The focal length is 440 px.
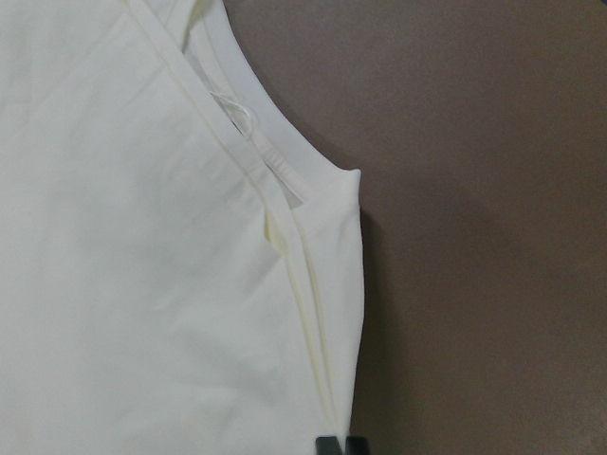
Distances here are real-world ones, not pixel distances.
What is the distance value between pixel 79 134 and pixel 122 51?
0.07m

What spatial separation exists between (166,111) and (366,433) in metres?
0.24

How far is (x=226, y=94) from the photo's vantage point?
0.934 ft

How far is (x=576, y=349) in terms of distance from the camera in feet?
0.77

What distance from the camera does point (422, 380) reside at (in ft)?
0.82

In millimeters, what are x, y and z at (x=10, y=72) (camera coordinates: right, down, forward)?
(-221, -115, 328)

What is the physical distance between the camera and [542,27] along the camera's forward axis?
0.821 ft

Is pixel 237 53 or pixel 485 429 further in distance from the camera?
pixel 237 53

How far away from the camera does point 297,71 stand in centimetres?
28.1

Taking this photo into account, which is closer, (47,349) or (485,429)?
(485,429)

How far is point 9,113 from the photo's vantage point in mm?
325

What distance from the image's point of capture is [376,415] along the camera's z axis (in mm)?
255

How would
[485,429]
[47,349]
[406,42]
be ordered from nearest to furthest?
1. [485,429]
2. [406,42]
3. [47,349]

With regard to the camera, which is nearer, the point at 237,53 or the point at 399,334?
the point at 399,334

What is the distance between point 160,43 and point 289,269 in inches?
6.96

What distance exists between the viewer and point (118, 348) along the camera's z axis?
295 millimetres

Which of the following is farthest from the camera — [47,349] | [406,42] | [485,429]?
[47,349]

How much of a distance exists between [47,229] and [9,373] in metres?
0.11

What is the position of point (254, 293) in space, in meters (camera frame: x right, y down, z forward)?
(-0.033, 0.044, 0.288)

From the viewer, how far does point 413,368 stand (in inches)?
9.94

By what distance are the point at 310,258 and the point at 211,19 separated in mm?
169

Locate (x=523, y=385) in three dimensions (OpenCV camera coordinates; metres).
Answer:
(0.120, 0.087, 0.240)

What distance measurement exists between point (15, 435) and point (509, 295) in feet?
1.13
